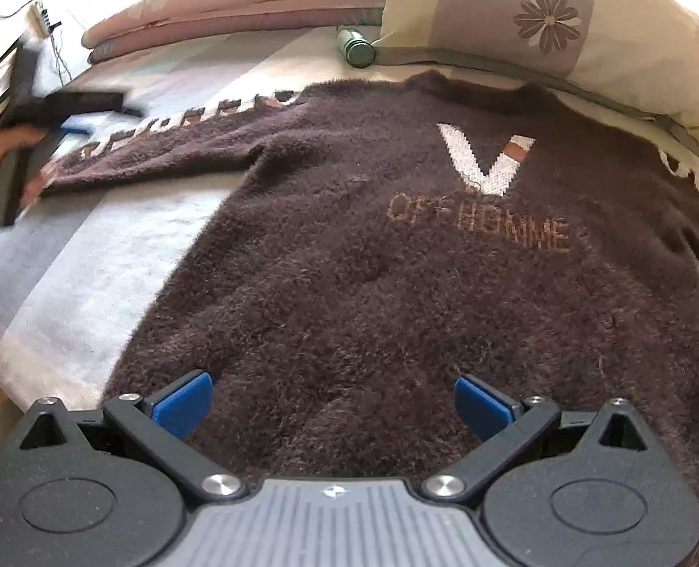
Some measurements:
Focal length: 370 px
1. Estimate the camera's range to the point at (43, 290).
About 11.2 inches.
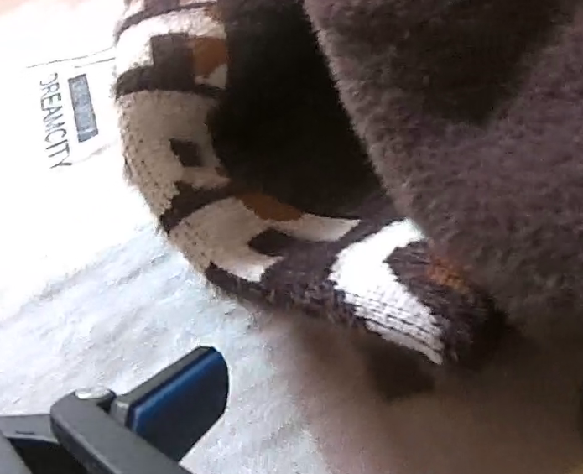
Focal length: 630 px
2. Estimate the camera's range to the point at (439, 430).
About 8.1 inches.
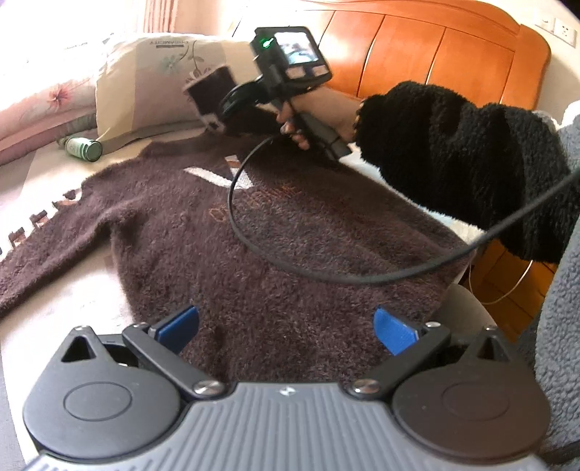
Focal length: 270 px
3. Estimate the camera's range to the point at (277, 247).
About 12.6 inches.
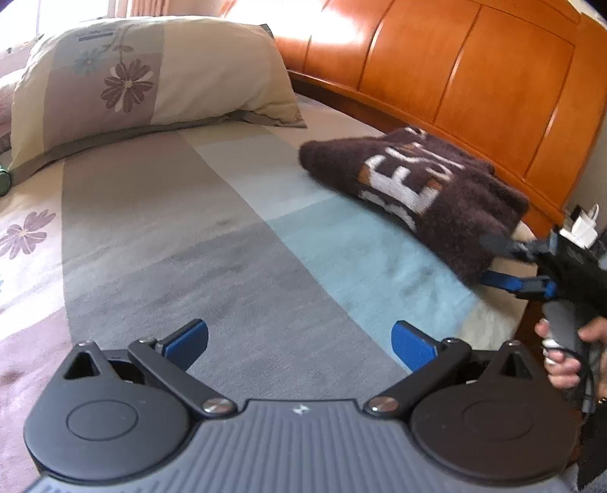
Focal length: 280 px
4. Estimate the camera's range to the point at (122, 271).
About 10.1 inches.
